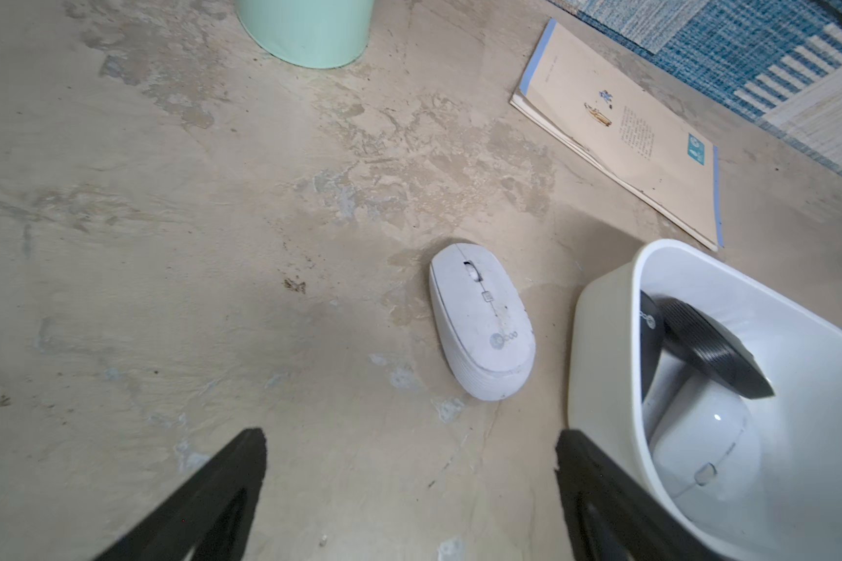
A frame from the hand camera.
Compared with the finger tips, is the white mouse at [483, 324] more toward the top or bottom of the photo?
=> Top.
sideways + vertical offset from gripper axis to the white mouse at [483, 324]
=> Right 41 millimeters, down 34 millimeters.
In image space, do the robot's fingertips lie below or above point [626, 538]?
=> Above.
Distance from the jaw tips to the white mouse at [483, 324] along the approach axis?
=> 99 millimeters.
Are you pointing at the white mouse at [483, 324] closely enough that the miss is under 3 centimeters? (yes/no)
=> No.
